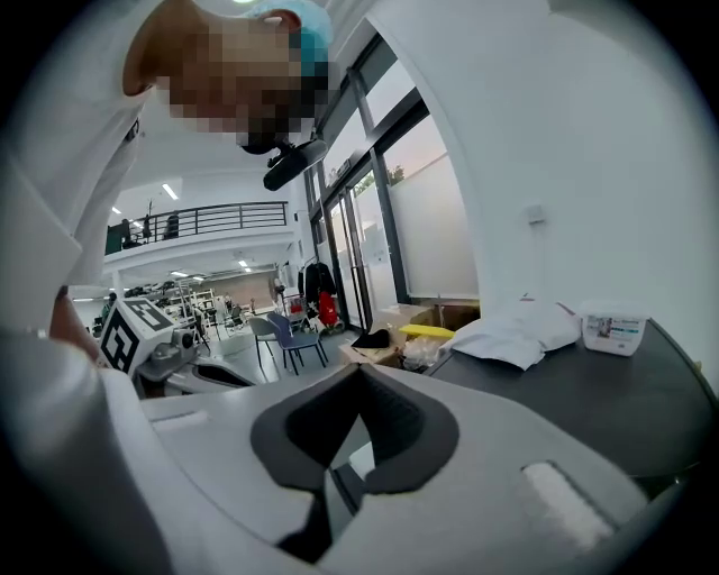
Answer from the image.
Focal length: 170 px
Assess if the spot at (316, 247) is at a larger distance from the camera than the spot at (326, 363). yes
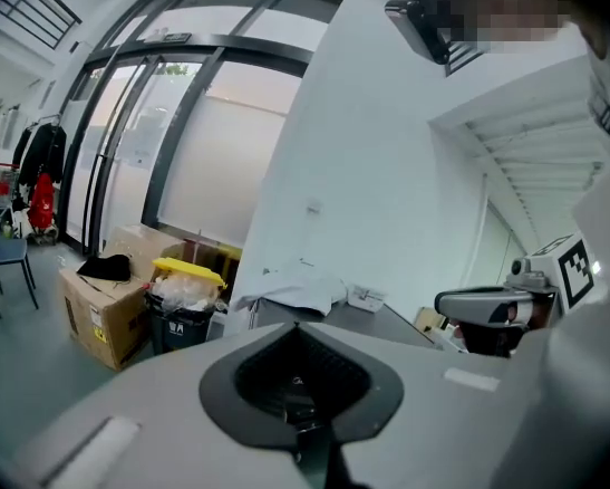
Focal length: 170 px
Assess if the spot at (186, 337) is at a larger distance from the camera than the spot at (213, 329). no
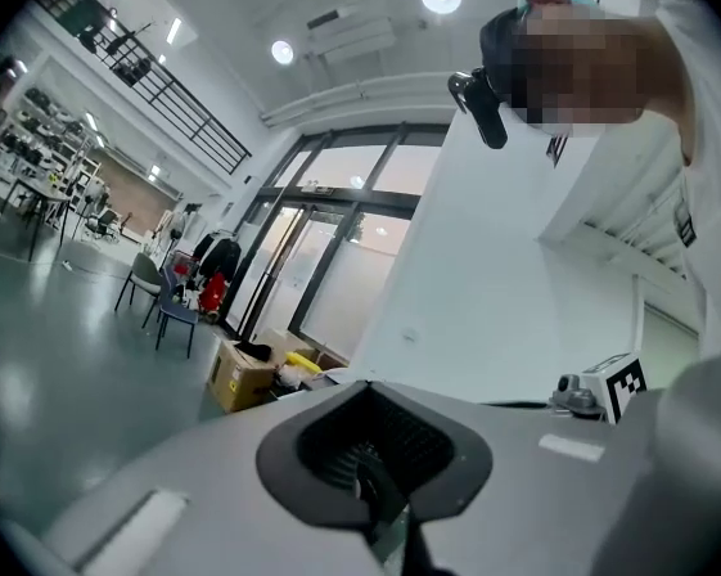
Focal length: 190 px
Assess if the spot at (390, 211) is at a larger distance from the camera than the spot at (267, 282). no
